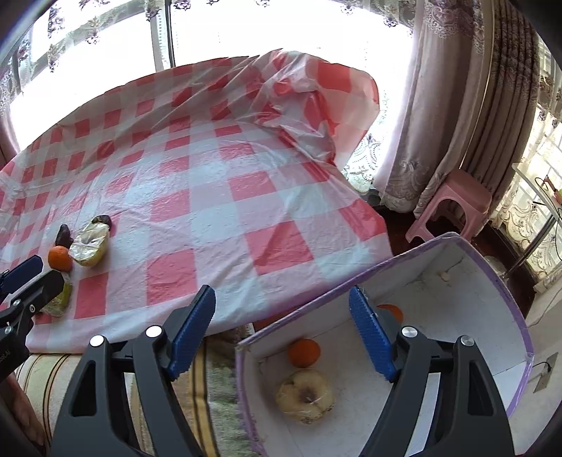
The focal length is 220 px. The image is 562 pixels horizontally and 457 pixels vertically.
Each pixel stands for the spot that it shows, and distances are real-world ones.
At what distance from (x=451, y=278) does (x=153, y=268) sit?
0.391 m

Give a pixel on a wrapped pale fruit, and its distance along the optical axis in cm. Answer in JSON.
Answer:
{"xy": [305, 396], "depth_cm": 17.6}

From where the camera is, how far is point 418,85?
1.963ft

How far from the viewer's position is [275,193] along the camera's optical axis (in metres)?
0.268

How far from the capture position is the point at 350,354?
0.768 feet

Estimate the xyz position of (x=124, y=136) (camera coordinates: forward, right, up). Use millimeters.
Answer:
(413, -414, 254)

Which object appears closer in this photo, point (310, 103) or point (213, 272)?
point (213, 272)

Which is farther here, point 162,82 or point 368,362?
point 162,82

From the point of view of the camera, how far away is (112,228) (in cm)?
22.9

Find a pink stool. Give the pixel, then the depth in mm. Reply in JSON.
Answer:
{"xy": [453, 207], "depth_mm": 1117}

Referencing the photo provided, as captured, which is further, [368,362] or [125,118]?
[125,118]

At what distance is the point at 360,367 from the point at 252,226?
219mm

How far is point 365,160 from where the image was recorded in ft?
3.308

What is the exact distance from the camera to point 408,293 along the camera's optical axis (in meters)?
0.288

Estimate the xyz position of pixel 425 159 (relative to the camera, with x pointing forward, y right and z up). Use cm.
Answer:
(79.3, 65.8, 33.8)

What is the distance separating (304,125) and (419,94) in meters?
0.728

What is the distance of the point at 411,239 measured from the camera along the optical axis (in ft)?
3.431

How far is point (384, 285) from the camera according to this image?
236 millimetres

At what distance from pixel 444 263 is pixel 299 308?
0.236 metres
